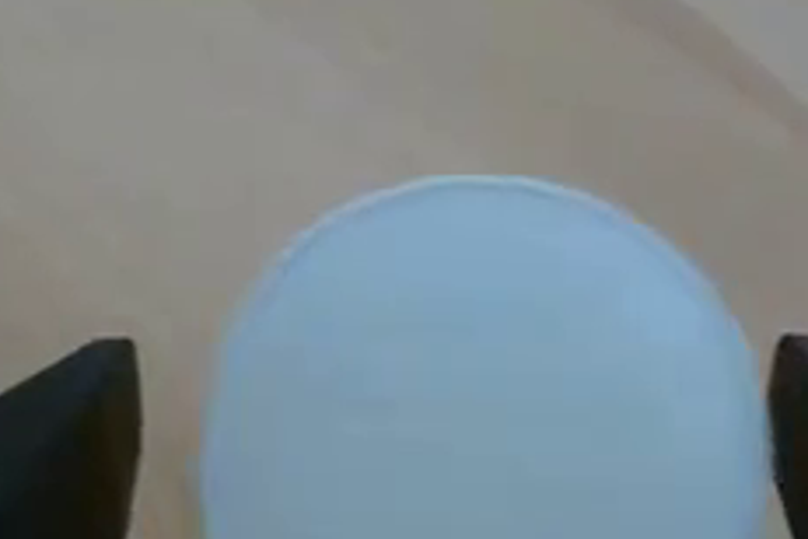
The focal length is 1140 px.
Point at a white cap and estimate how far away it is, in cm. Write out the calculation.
Position in the image: (484, 463)
Edge pixels: (201, 467), (767, 467)
Span in pixels = 767 - 201 = 566 px
Physical span ≈ 4.6 cm
Depth = focal length * physical span / span in pixels = 1140 * 4.6 / 566 = 9.3 cm
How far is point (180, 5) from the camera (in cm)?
16.4
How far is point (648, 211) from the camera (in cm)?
16.0
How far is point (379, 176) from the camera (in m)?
0.160
